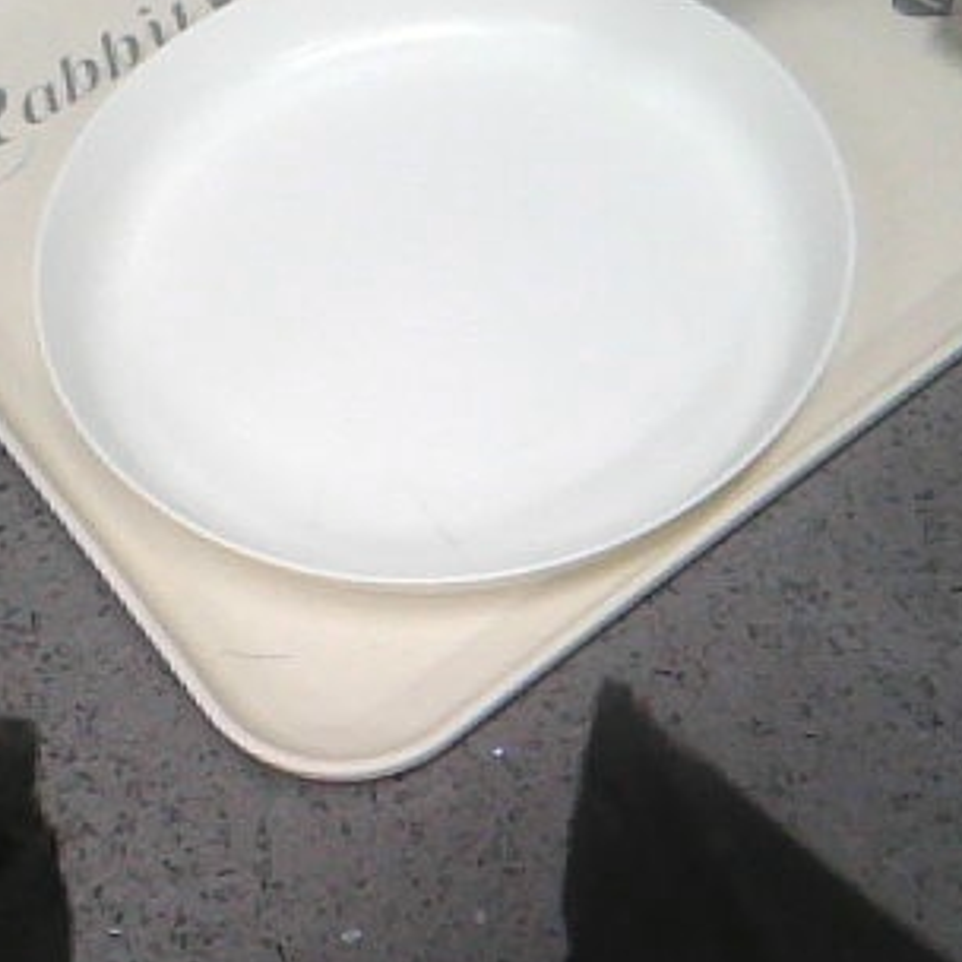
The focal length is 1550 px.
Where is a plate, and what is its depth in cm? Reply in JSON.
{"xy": [447, 257], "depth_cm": 36.5}
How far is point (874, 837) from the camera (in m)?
0.28
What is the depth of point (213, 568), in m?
0.33
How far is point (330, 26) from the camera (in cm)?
39.9
